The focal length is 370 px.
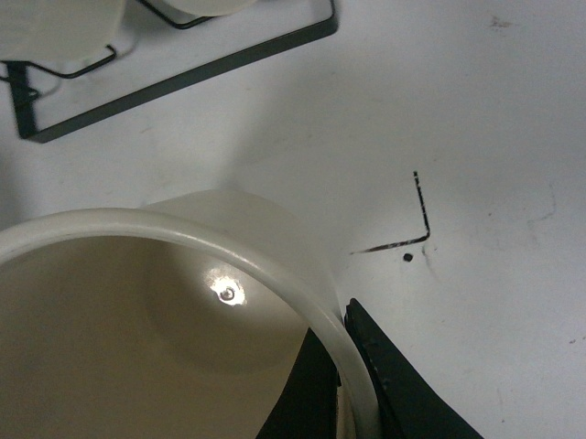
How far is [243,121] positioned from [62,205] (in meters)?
0.147

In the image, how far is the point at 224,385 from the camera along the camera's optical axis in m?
0.147

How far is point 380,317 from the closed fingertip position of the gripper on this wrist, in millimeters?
103

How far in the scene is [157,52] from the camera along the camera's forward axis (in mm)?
224

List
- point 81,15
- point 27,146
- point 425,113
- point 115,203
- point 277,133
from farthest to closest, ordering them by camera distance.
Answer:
point 27,146
point 115,203
point 277,133
point 425,113
point 81,15

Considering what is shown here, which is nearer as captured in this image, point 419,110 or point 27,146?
point 419,110

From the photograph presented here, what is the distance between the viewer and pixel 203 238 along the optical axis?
0.201 ft

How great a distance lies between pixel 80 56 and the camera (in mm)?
162

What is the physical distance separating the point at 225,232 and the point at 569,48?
195mm

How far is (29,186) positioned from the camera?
26.5 cm

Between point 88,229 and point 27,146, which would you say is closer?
point 88,229

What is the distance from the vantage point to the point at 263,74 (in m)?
0.212

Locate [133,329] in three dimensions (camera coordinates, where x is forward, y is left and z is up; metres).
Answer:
(0.142, 0.063, -0.041)

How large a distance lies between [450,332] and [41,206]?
28.0 centimetres

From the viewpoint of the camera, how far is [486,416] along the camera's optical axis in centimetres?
17.7

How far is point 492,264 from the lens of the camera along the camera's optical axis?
0.177m

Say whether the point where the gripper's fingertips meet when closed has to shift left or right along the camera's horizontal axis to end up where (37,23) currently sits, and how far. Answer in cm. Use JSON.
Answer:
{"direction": "left", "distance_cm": 10.0}

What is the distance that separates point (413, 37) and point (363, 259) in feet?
0.392

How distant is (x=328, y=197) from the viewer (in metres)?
0.201

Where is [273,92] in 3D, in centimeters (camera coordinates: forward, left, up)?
(21.0, 1.2, 7.6)

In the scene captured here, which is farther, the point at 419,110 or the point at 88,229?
the point at 419,110

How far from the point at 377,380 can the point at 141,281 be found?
11.0cm

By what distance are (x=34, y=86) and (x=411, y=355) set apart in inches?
11.72

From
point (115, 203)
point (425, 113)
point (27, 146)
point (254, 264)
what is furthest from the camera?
point (27, 146)

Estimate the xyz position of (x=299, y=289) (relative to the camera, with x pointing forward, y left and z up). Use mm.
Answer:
(64, -1, -11)

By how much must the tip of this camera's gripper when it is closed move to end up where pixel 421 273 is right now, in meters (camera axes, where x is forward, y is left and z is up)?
(0.086, -0.058, -0.003)

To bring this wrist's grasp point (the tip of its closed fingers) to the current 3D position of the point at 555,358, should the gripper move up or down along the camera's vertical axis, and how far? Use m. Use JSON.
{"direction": "down", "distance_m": 0.040}
